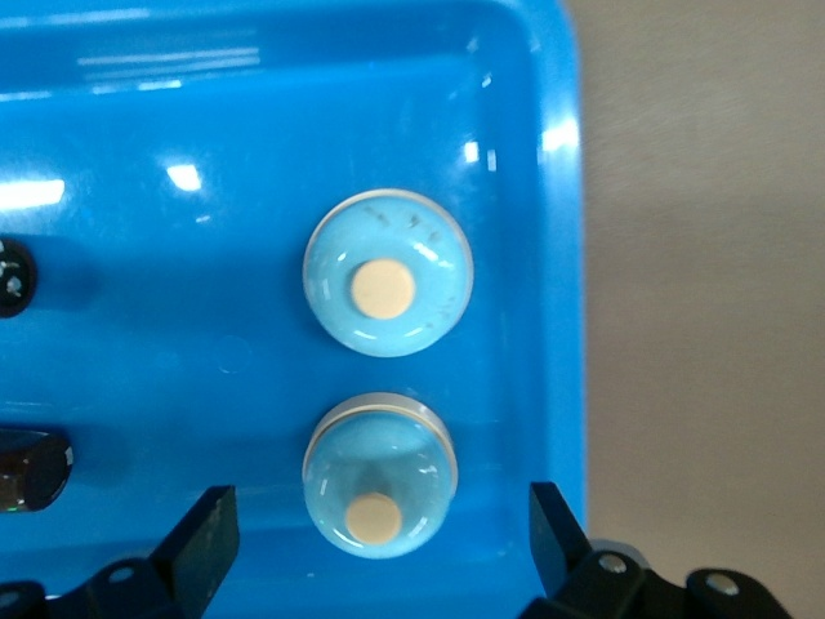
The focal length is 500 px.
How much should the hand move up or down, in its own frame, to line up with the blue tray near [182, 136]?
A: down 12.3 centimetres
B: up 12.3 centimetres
B
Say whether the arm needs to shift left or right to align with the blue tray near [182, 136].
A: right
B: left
B
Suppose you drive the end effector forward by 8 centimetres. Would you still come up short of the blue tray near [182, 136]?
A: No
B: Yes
A
